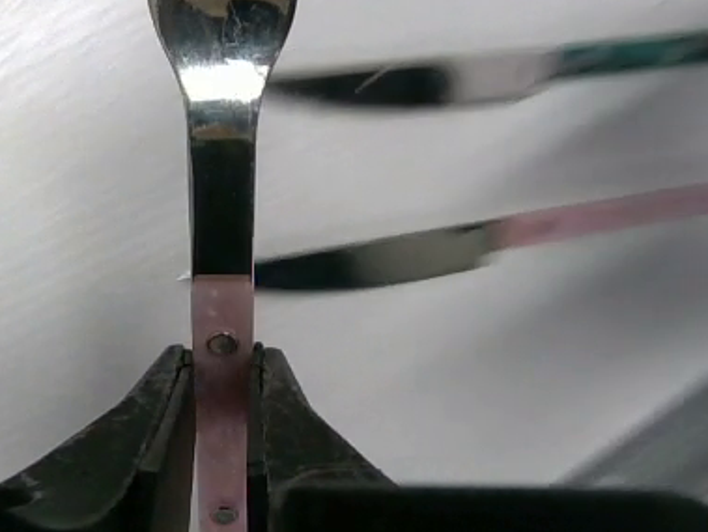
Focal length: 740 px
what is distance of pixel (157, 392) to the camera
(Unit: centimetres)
11.0cm

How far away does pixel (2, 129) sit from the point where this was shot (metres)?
0.210m

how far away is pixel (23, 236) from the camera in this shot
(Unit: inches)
8.5in

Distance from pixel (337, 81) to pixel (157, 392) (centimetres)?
16.7cm

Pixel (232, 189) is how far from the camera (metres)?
0.127m

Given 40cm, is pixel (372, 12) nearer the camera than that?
Yes

